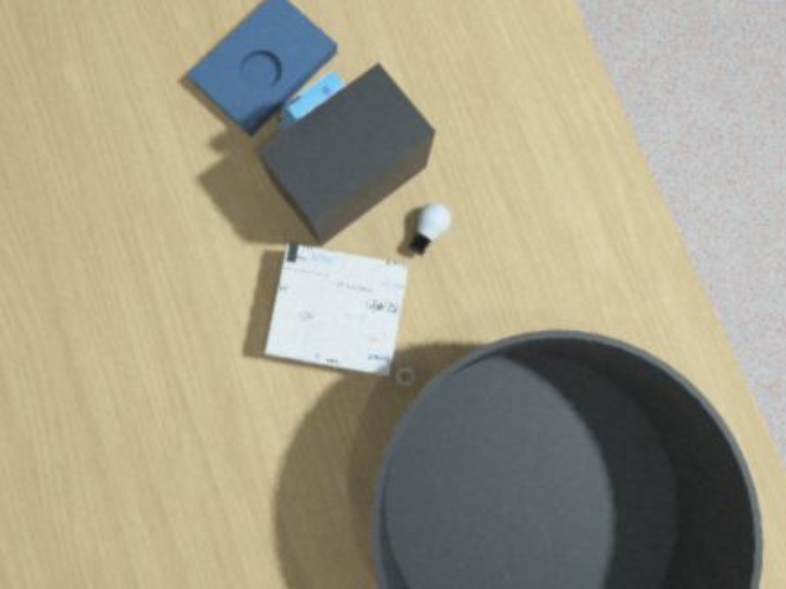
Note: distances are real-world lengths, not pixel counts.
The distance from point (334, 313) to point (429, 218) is 10.3 cm.
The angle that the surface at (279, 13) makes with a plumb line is 90 deg.
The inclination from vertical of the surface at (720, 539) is 3 deg.
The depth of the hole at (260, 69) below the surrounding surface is 0.8 cm.
